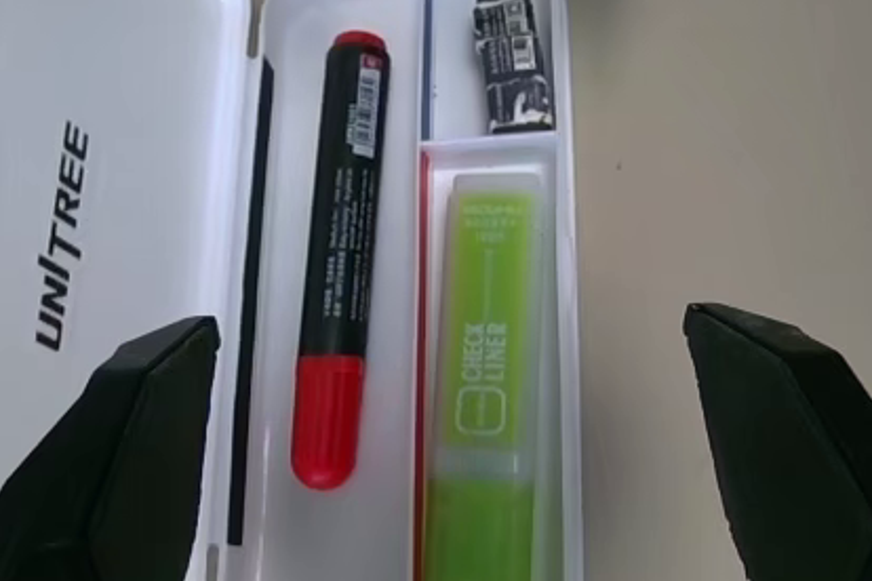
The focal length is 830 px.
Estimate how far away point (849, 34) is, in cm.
21.9
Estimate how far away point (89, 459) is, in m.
0.09
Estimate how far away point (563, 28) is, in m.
0.23
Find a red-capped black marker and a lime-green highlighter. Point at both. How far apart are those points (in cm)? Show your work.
Red-capped black marker: at (338, 287), depth ≈ 21.4 cm
Lime-green highlighter: at (483, 449), depth ≈ 19.8 cm
Difference across the image ≈ 5.3 cm
Depth difference = 21.4 − 19.8 = 1.6 cm
Straight-line distance = √(difference across the image² + depth difference²) = √(5.3² + 1.6²) = 5.5 cm
